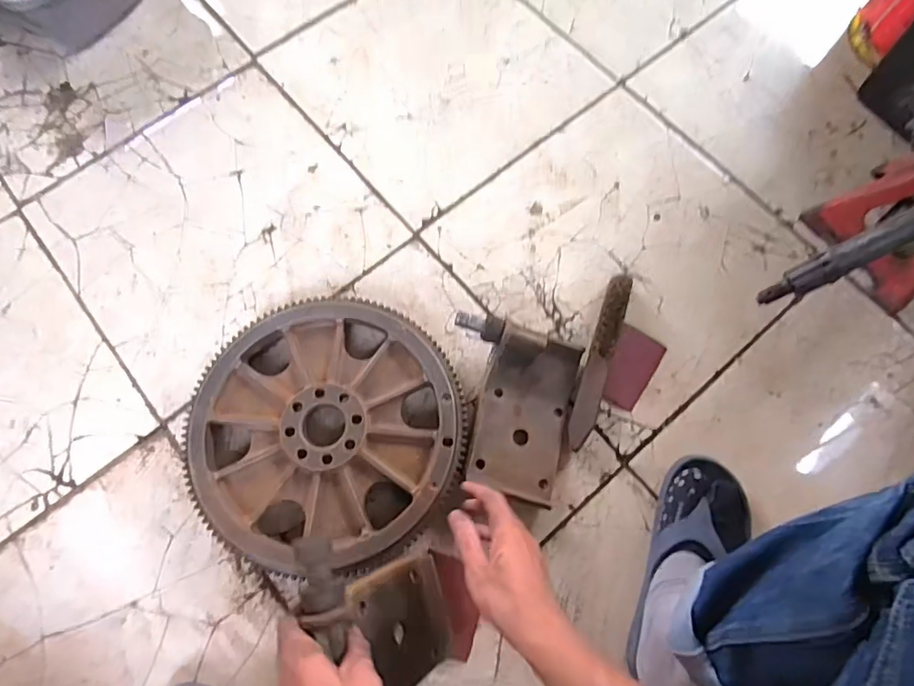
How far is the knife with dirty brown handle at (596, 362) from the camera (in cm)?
66.7
